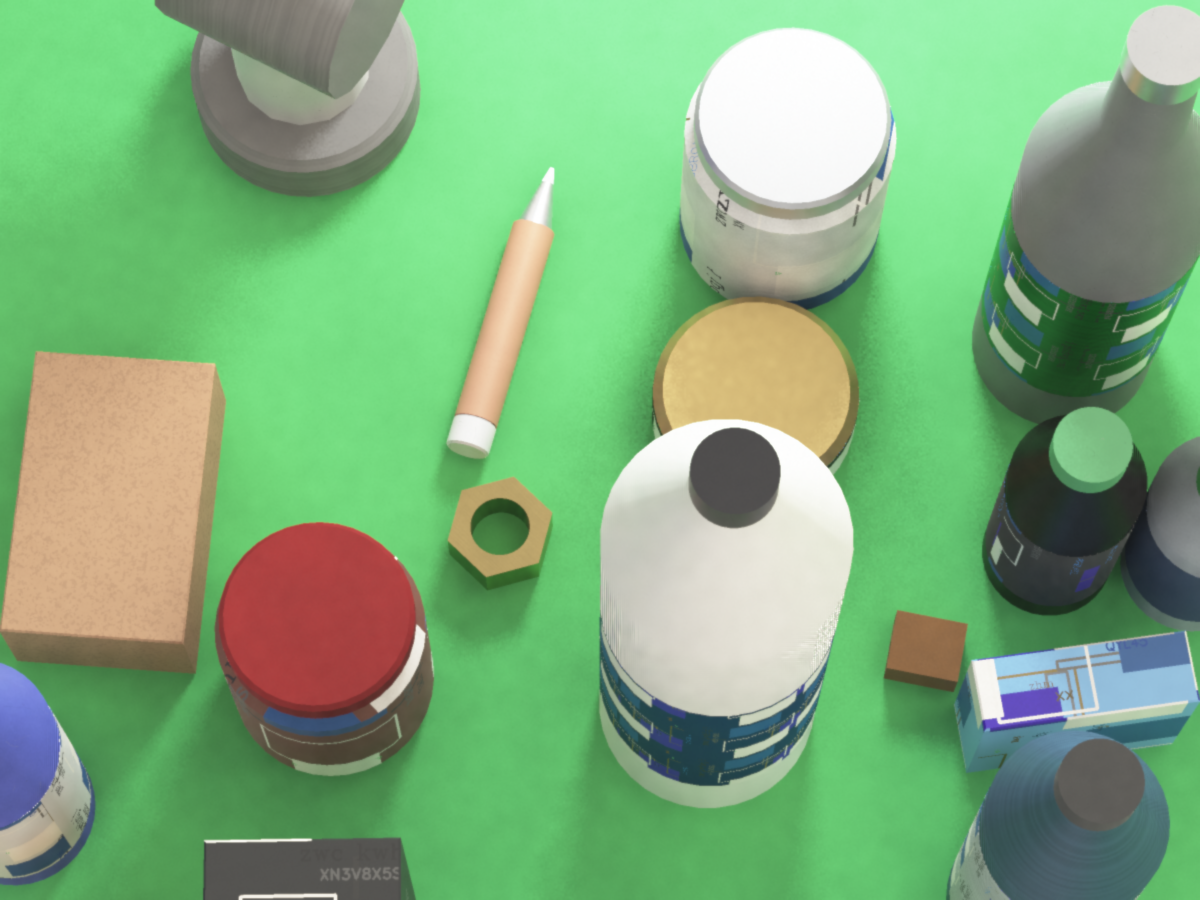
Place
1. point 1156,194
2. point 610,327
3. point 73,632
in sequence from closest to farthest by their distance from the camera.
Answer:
point 1156,194, point 73,632, point 610,327

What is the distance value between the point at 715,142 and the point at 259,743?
0.997 ft

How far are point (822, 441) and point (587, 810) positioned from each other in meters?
0.18

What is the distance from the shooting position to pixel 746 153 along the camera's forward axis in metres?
1.42

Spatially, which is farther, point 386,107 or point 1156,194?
point 386,107

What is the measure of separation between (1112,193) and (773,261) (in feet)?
0.64

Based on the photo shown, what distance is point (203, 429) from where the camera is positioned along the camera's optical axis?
57.18 inches

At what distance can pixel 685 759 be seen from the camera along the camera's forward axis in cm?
137.7

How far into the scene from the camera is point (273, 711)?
137.8 cm

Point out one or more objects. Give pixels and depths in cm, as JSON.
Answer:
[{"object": "bottle", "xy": [1098, 232], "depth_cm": 131.6}, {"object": "block", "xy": [925, 651], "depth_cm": 145.6}]

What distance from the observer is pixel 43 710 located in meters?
1.34

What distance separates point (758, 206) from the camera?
141.5 cm

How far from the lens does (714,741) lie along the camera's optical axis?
52.90 inches

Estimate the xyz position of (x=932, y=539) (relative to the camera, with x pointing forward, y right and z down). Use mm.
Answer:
(1489, 138, 37)

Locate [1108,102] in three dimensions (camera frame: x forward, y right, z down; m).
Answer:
(1.273, 0.180, -0.123)

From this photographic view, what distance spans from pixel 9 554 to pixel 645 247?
0.30 m

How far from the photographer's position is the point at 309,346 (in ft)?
4.97

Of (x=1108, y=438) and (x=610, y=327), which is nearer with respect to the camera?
(x=1108, y=438)
